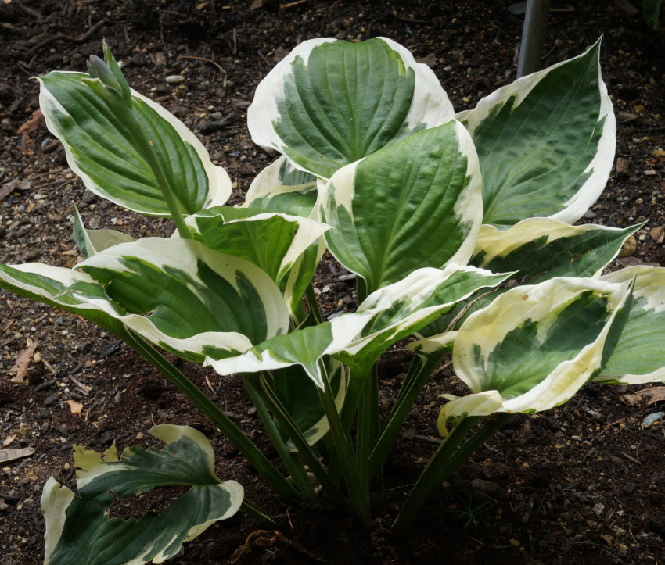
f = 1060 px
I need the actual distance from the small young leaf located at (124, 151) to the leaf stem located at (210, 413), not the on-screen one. 0.195 meters
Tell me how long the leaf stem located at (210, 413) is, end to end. 0.170 meters
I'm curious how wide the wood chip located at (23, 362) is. 0.012 meters
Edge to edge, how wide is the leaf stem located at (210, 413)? 0.010 meters
